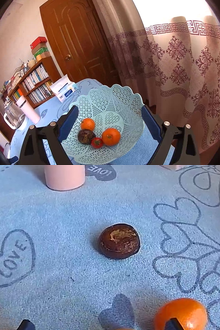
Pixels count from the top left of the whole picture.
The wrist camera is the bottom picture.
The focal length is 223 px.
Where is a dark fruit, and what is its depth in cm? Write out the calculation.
Location: (120, 241)
Edges: (99, 249), (137, 234)
Apparent size = sqrt((137 - 99)^2 + (249 - 234)^2) = 41 px
Actual size: about 4.1 cm
Depth = focal length * actual size / apparent size = 223 * 4.1 / 41 = 22.3 cm
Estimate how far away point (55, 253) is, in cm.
22.7
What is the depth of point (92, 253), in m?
0.228
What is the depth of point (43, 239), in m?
0.241
